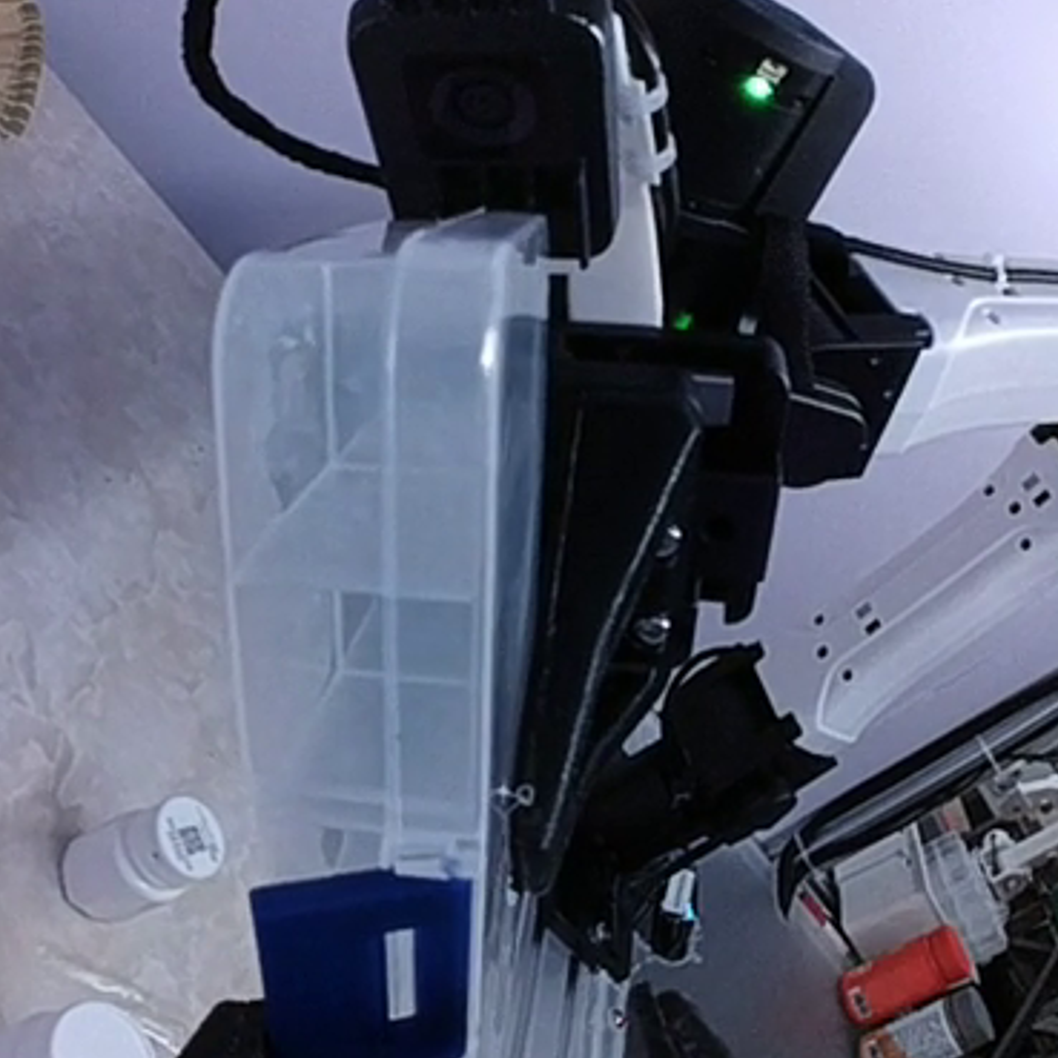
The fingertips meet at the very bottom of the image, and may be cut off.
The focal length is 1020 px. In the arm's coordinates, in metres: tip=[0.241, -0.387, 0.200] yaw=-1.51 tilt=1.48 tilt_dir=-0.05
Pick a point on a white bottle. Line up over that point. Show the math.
White bottle: pixel (133, 864)
Spot straight below the gripper: (451, 1039)
Error right in the picture ≈ 0.039 m (as if seen from straight overhead; perspective puts the point's pixel left of the landing spot)
Error up in the picture ≈ 0.123 m
Picture right, in the arm's axes = (cos(yaw), sin(yaw)) = (cos(-1.51), sin(-1.51)) = (0.061, -0.998)
Picture up, in the arm's axes = (-sin(yaw), cos(yaw)) = (0.998, 0.061)
Move = error right × picture right + error up × picture up = 0.039 × (0.061, -0.998) + 0.123 × (0.998, 0.061) = (0.125, -0.031) m
New position = tip + move = (0.241, -0.387) + (0.125, -0.031) = (0.366, -0.418) m
Length of the move = √(0.125² + (-0.031)²) = 0.129 m
Lined up before moving (within 0.02 m)? 0.129 ≥ 0.02, so no
